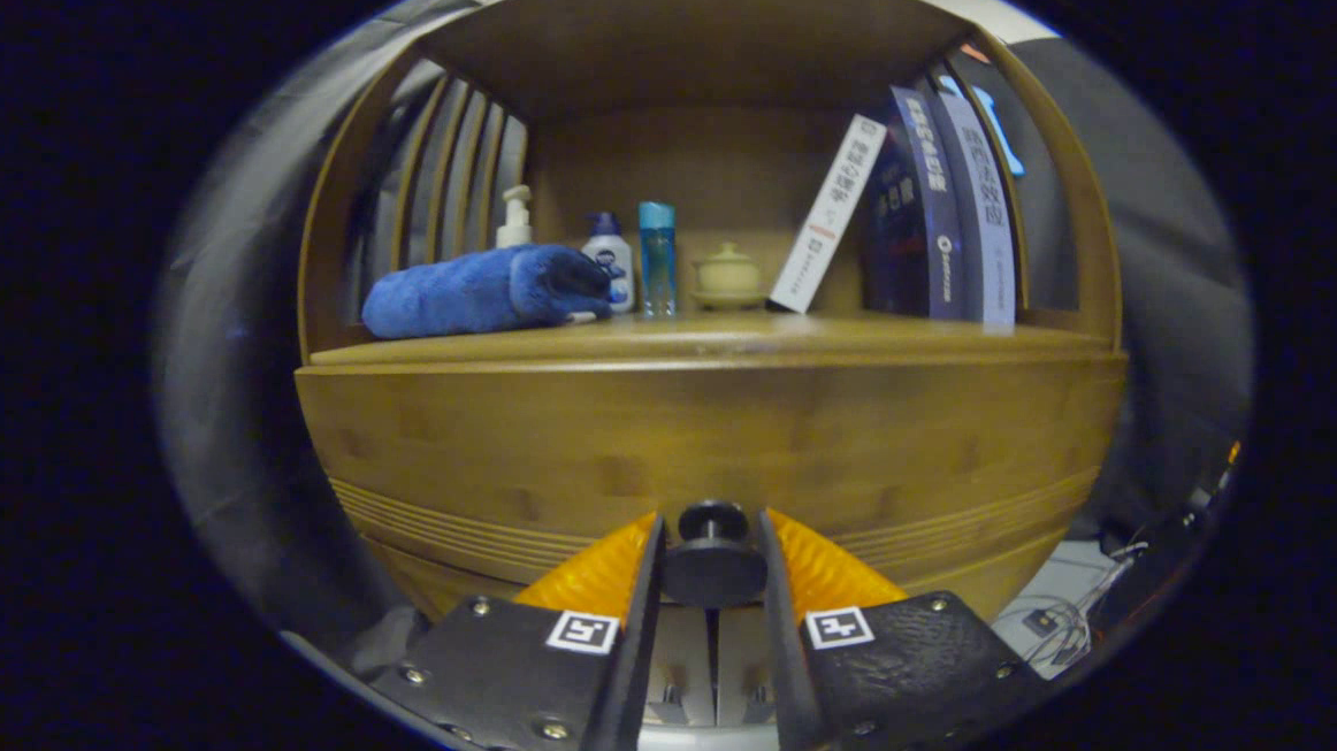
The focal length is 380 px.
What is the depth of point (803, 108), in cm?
40.4
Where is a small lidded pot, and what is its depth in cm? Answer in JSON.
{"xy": [727, 276], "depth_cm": 36.4}
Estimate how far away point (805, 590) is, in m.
0.087
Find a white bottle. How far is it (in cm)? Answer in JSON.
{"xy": [608, 255], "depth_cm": 38.8}
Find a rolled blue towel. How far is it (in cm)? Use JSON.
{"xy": [479, 290], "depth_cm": 18.5}
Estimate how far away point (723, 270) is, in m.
0.363
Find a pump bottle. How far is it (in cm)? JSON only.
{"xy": [514, 217], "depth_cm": 34.7}
